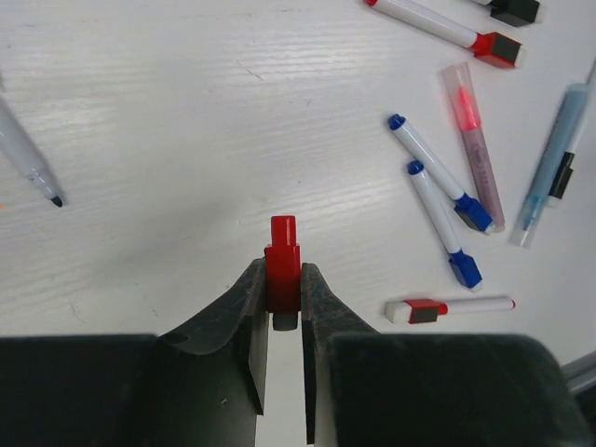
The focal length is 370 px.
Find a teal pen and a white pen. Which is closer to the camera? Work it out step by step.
Teal pen: pixel (572, 109), depth ~ 24.8 cm
White pen: pixel (17, 144), depth ~ 15.0 cm
Comparison: 15.0 < 24.8
Closer to the camera: white pen
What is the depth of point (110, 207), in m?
0.170
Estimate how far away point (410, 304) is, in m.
0.247
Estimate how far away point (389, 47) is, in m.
0.196
